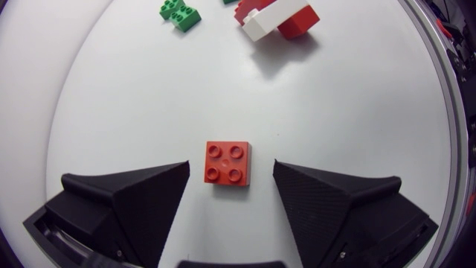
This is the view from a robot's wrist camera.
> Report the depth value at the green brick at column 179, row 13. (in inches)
7.5 in
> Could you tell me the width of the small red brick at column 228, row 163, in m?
0.032 m
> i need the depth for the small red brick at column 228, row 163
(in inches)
4.6 in
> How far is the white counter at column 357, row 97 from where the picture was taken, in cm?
12.0 cm
